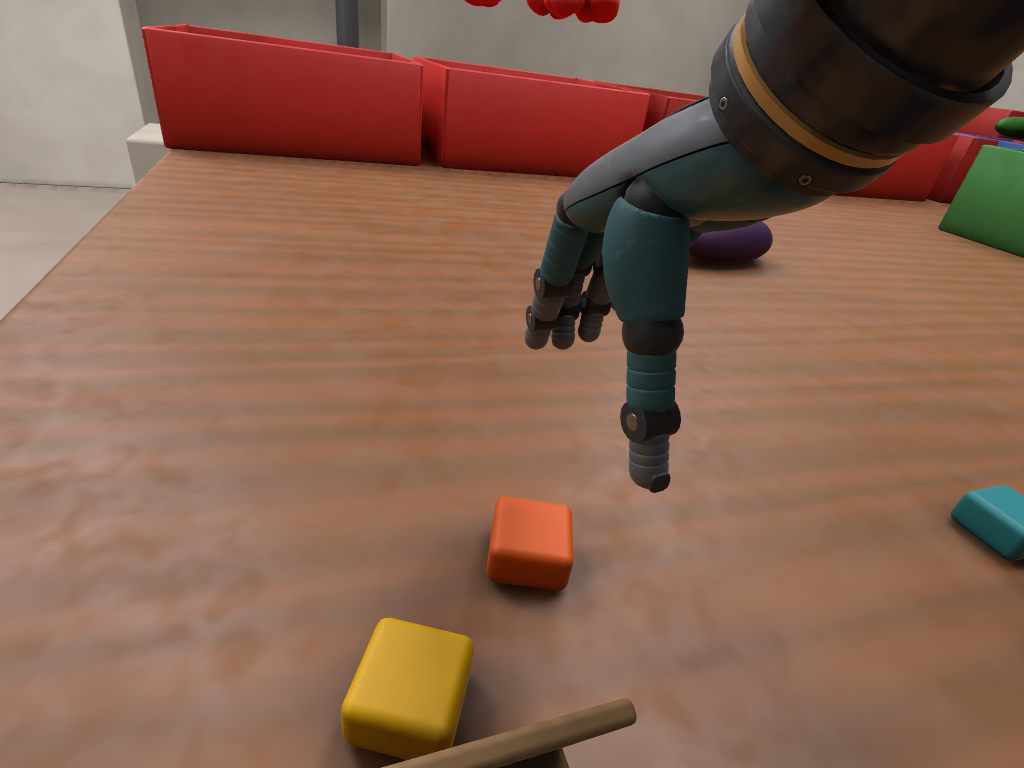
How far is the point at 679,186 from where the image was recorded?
0.555ft

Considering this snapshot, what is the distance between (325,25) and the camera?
4159mm

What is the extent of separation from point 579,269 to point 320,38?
194.68 inches

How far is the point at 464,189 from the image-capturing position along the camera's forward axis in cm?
118.8

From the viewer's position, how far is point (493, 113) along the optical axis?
1.317m

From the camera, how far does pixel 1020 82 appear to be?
3.545 meters

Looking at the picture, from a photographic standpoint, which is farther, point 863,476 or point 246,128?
point 246,128

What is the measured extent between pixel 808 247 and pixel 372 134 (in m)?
1.003

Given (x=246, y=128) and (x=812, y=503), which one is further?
(x=246, y=128)

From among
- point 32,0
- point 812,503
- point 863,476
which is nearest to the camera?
point 812,503

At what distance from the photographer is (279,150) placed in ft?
4.002

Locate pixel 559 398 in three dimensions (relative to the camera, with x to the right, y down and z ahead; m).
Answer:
(0.045, 0.014, 0.512)

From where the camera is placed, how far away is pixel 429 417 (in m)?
0.460

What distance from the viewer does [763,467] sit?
18.12 inches

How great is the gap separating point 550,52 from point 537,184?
3.287 m

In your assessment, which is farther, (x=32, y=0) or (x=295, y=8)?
(x=295, y=8)

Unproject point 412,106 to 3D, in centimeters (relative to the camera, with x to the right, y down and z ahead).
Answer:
(-23.1, -64.5, 125.5)

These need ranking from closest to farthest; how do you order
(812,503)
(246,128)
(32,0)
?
1. (812,503)
2. (246,128)
3. (32,0)

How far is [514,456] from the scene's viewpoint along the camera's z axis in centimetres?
43.1

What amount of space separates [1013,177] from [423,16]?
3518 mm

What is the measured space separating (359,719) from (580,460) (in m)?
0.254

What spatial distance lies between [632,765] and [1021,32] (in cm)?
28.9

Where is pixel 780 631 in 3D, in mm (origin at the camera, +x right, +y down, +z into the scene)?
(161, 148, 323)
